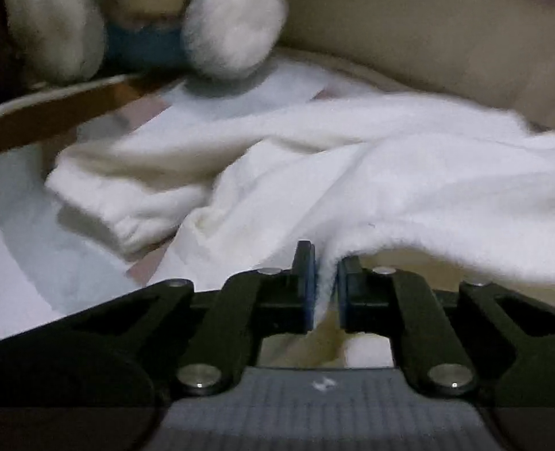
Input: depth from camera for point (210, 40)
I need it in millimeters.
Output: 446 mm
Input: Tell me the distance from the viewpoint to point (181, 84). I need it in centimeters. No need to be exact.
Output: 53 cm
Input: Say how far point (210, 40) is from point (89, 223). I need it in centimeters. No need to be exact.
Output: 24 cm
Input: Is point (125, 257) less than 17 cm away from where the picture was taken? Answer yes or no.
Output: no
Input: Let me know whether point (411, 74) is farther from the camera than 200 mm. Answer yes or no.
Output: yes
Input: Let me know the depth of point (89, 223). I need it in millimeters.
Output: 350 mm
